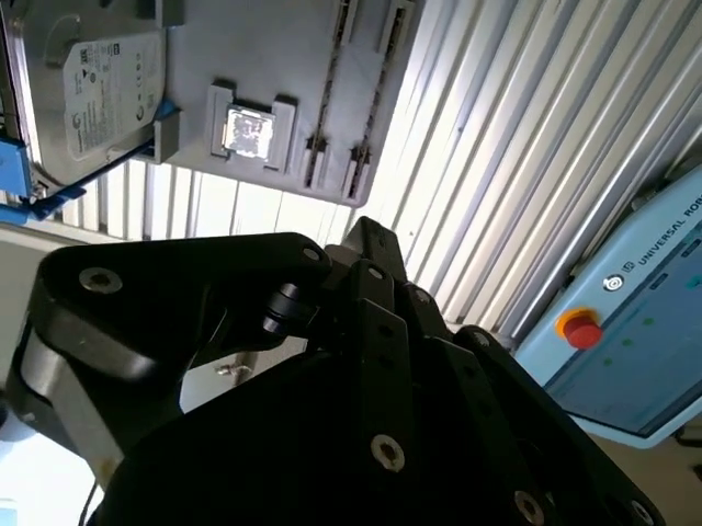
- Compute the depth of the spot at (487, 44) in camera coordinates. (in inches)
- 12.2 in
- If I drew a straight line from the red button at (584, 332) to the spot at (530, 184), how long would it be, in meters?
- 0.136 m
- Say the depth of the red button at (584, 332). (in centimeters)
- 37.3 cm
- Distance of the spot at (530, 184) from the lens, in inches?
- 14.3 in
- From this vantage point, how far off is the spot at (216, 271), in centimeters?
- 9.0 cm
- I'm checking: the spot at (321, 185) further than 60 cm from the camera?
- no
